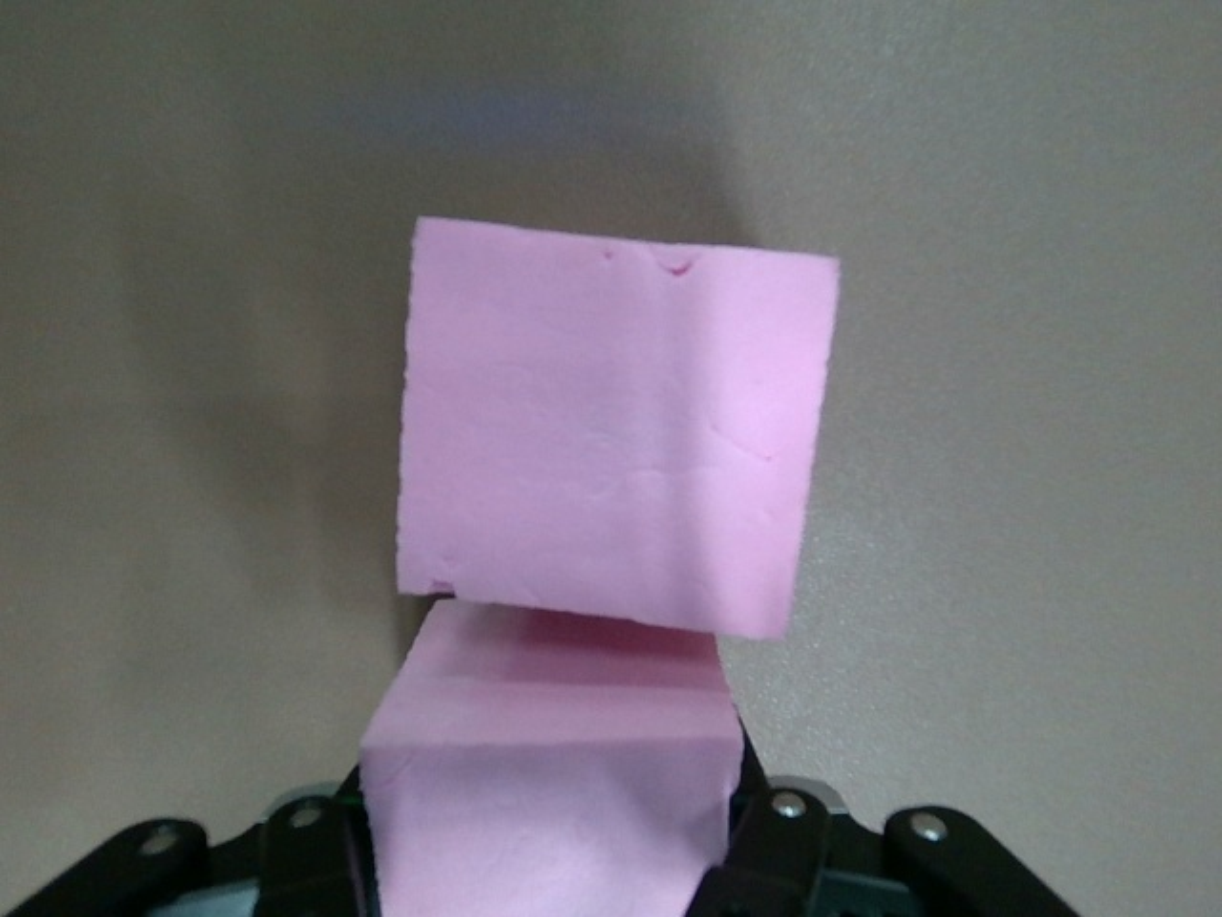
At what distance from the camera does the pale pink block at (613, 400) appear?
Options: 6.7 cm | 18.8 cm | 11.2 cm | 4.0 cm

11.2 cm

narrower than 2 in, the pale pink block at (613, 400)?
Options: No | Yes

No

